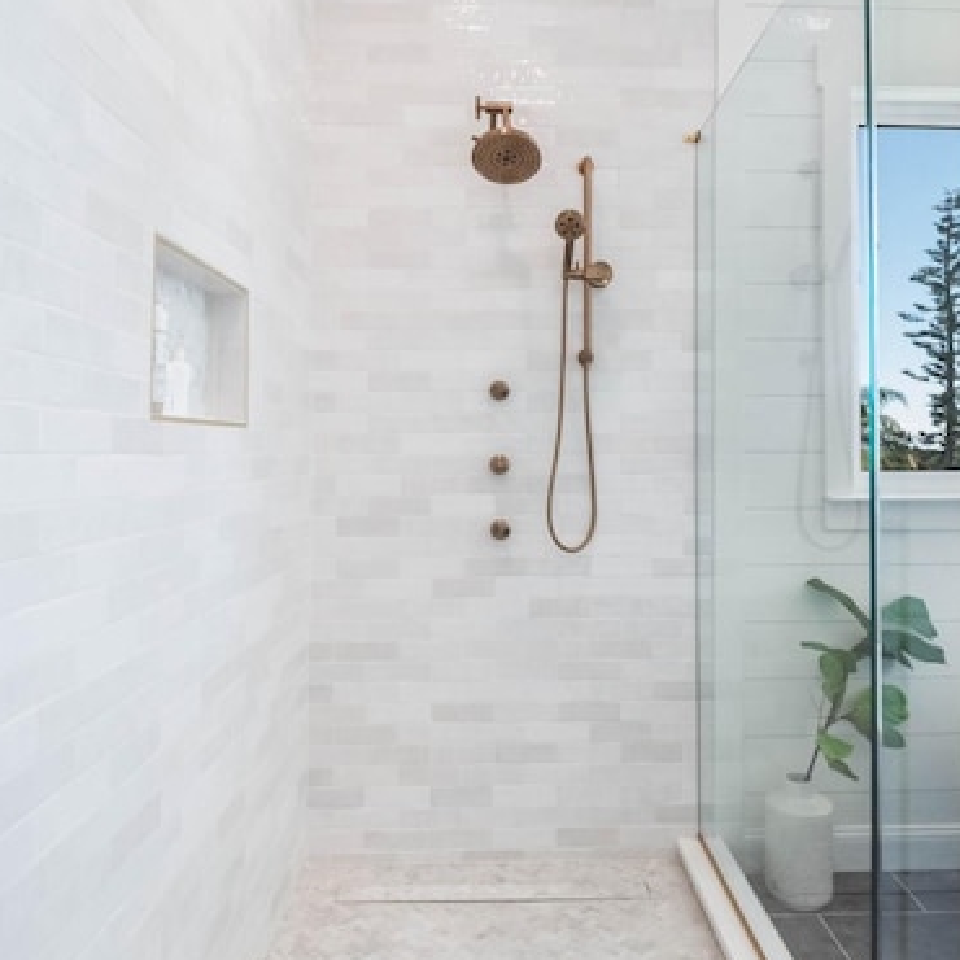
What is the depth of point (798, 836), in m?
1.718
